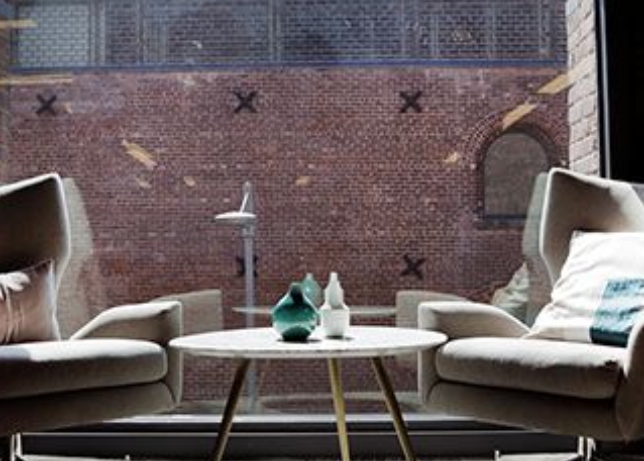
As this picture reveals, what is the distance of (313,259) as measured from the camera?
810 cm

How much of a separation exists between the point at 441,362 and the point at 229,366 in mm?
4994

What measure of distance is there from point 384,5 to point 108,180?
270 centimetres

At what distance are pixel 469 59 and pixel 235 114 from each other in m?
1.93

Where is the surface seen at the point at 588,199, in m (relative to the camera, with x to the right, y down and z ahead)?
(0.85, -0.10, 3.47)

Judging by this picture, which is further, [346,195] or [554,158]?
[346,195]

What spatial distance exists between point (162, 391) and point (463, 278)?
147 inches

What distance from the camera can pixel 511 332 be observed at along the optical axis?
3170 mm

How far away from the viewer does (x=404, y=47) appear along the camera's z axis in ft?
28.6

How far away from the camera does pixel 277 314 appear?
2.91 metres

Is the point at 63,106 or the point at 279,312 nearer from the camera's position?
the point at 279,312

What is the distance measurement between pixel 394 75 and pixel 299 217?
1434mm

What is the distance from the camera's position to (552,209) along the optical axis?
11.3 feet

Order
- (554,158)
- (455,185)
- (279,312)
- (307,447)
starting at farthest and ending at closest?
(455,185), (554,158), (307,447), (279,312)

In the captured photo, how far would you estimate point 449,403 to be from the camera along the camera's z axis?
3.01 meters

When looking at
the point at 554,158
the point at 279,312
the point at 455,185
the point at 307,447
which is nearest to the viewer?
the point at 279,312

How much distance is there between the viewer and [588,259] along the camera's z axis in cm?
322

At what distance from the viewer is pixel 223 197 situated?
8.11 m

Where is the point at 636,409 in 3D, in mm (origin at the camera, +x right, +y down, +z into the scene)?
(744, 422, 2584)

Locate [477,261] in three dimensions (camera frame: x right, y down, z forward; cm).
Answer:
(95, 19, 663)

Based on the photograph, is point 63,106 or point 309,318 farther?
point 63,106

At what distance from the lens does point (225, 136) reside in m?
8.58

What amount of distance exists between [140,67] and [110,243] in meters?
1.69
